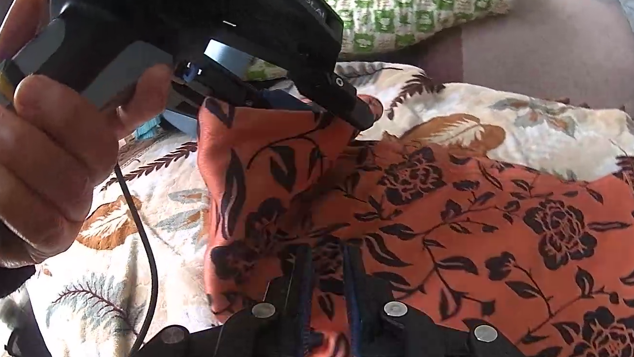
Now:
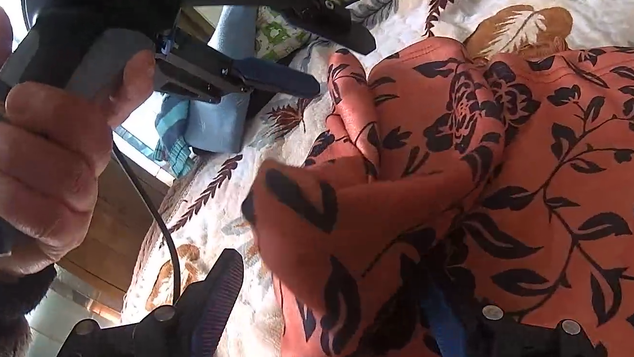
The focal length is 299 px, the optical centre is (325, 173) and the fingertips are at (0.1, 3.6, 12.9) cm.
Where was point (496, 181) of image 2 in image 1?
[394, 218]
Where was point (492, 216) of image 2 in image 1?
[383, 238]
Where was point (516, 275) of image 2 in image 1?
[389, 276]
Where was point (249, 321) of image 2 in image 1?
[177, 267]
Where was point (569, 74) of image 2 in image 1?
[476, 173]
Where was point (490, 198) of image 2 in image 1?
[386, 227]
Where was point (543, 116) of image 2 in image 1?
[444, 192]
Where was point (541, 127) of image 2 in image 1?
[439, 198]
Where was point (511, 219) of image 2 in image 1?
[396, 243]
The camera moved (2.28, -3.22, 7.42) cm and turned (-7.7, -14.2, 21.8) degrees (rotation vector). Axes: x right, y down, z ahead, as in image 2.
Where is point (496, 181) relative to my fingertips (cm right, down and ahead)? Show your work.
Same point in image 1: (394, 218)
Lens distortion: significant, but it mostly cancels in the depth
Without the rotation = (394, 218) rotated by (7.7, 14.2, -21.8) degrees = (482, 134)
Disparity in y = 134 - 181 = -47 px
Pixels from centre = 134 - 173 = -39 px
Depth = (focal length × move down - pixels from centre × move ahead) / disparity = (299 × (-3.22) - (-39) × 7.42) / (-47) = (-962.78 - (-289.38)) / (-47) = -673.4 / (-47) = 14.3 cm
Right of the camera ≈ 9.3 cm
Down from the camera ≈ 0.4 cm
From the fingertips = (right, down, depth) - fingertips = (9.3, 0.4, 14.3) - (0.1, 3.6, 12.9) = (9.2, -3.2, 1.4) cm
Between the fingers? no
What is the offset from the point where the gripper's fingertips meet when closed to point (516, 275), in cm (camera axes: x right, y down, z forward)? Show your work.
Same point in image 1: (389, 276)
Lens distortion: too large to triangulate
Depth by eye ≈ 11.3 cm
Right of the camera ≈ 8.9 cm
Down from the camera ≈ 4.8 cm
From the fingertips = (right, down, depth) - fingertips = (8.9, 4.8, 11.3) - (0.1, 3.6, 12.9) = (8.8, 1.2, -1.6) cm
Between the fingers? no
